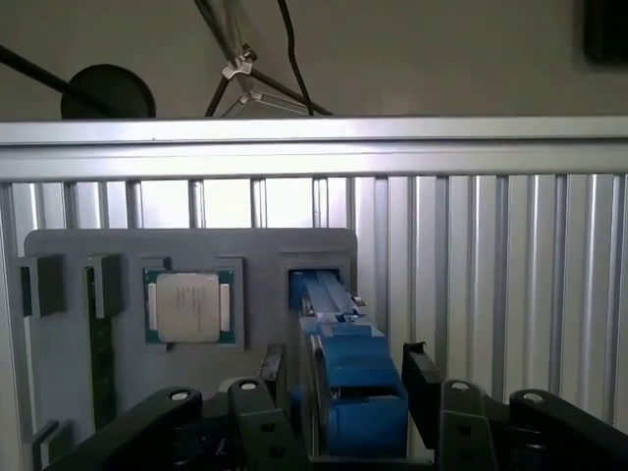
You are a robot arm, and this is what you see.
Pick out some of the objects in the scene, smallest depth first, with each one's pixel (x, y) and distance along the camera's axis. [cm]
- gray plastic tray: [54, 264], 22.8 cm
- metal tripod: [239, 67], 68.9 cm
- black round base: [129, 97], 101.8 cm

